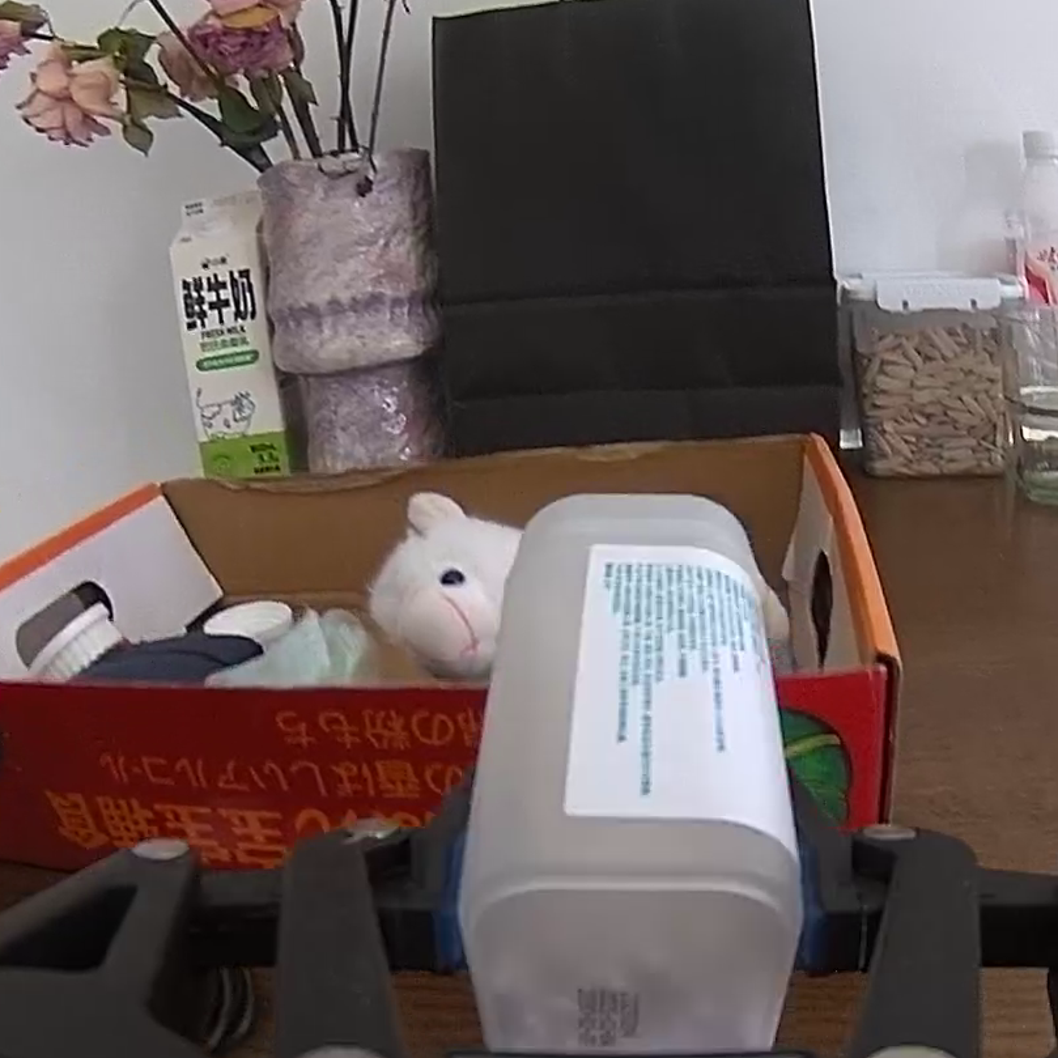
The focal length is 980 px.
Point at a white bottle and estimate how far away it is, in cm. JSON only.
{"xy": [632, 903], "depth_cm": 8.7}
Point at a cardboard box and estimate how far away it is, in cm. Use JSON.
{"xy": [239, 772], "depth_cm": 23.5}
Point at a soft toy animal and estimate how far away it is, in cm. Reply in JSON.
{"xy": [436, 595], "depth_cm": 26.1}
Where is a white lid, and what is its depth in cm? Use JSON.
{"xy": [88, 637], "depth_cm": 33.0}
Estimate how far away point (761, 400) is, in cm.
60.2
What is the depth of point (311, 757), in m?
0.230
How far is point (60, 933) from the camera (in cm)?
7.2
